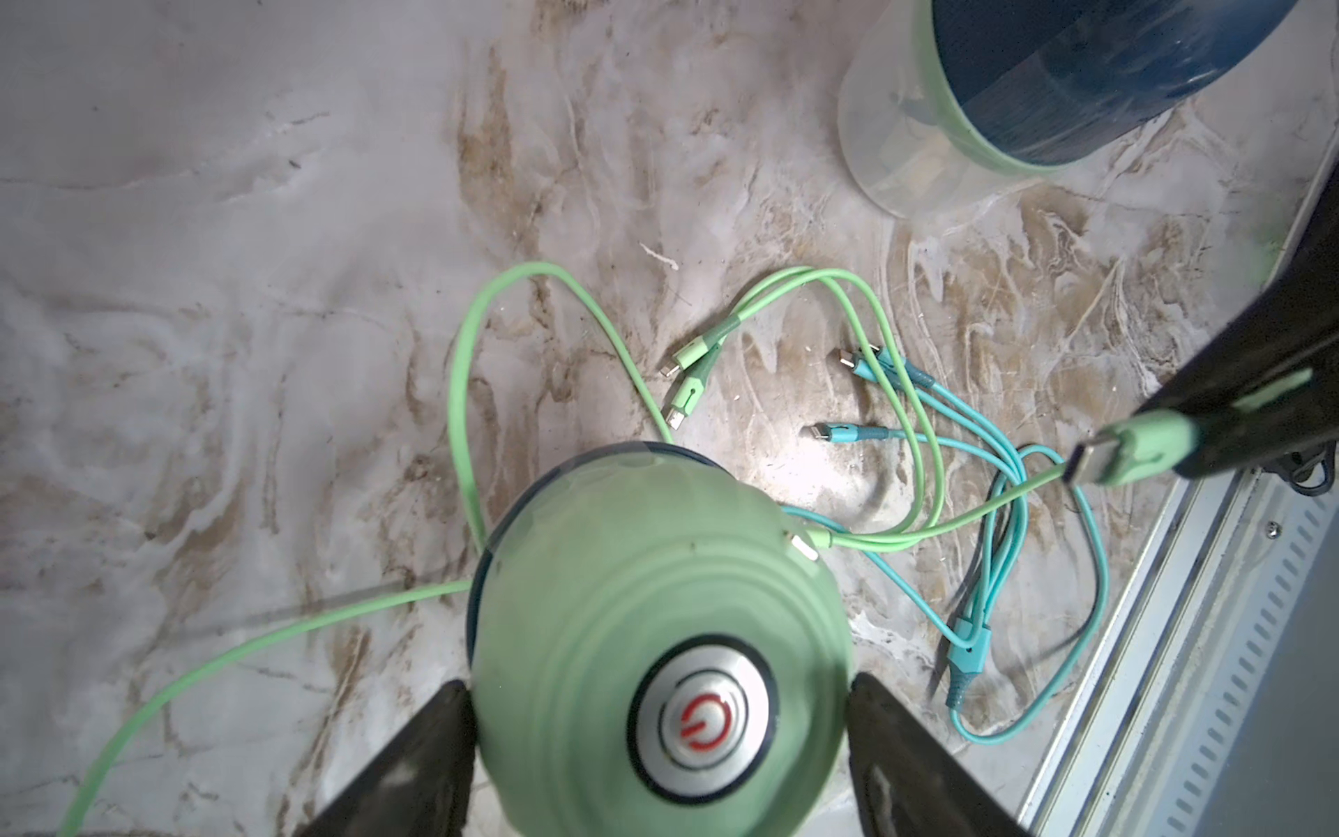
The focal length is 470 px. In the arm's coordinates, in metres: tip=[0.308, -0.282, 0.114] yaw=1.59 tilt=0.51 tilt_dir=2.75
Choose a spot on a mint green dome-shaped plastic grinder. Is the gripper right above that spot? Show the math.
Mint green dome-shaped plastic grinder: at (662, 635)
Where the gripper would land: (661, 700)
Error right in the picture: about -0.004 m
Error up in the picture: about 0.020 m
Picture right, in the arm's axes = (cos(yaw), sin(yaw)) = (cos(1.59), sin(1.59)) = (-0.019, 1.000)
Picture up, in the arm's axes = (-sin(yaw), cos(yaw)) = (-1.000, -0.019)
Move = error right * picture right + error up * picture up = -0.004 * (-0.019, 1.000) + 0.020 * (-1.000, -0.019) = (-0.020, -0.004) m
New position = tip + move = (0.308, -0.282) + (-0.020, -0.004) = (0.288, -0.286) m
Distance to move = sqrt((-0.020)^2 + (-0.004)^2) = 0.02040 m
Lined up (within 0.02 m)? 0.02040 >= 0.02, so no
